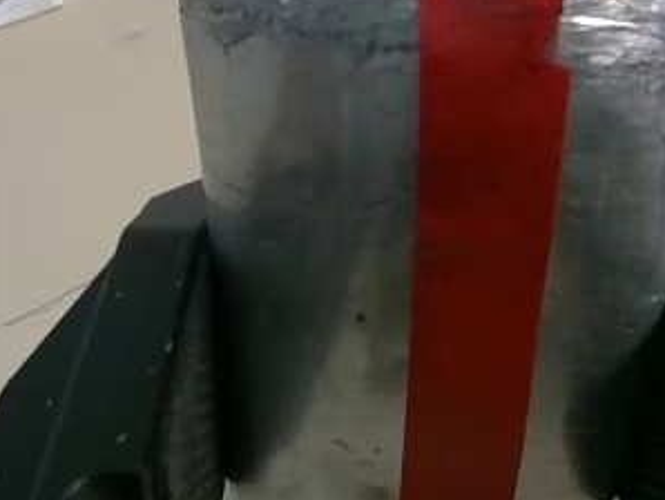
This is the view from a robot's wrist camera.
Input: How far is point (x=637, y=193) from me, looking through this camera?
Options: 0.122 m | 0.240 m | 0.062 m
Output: 0.062 m
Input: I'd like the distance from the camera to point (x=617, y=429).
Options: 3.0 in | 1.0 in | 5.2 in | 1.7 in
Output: 3.0 in
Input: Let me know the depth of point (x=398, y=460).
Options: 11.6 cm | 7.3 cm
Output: 7.3 cm
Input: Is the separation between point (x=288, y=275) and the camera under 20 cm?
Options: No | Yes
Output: Yes
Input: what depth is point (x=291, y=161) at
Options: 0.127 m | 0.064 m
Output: 0.064 m
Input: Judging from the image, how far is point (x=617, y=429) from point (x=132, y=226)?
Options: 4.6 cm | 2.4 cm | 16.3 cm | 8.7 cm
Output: 4.6 cm
